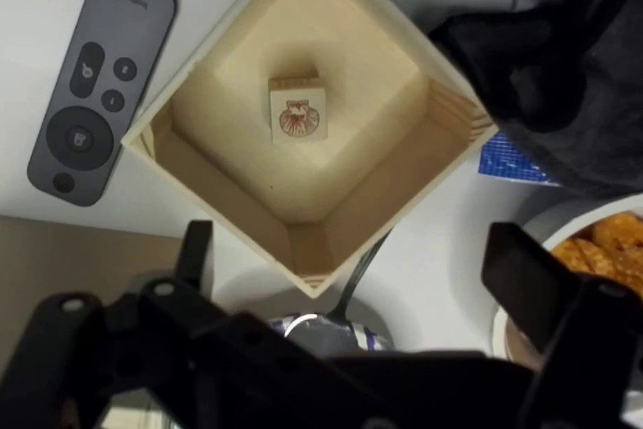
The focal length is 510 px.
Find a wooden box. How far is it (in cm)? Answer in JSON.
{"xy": [310, 197], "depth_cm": 32.0}
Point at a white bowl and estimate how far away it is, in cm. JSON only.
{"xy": [549, 229], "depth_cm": 27.6}
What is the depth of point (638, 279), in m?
0.301
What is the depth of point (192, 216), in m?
0.324
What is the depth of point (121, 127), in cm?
29.7
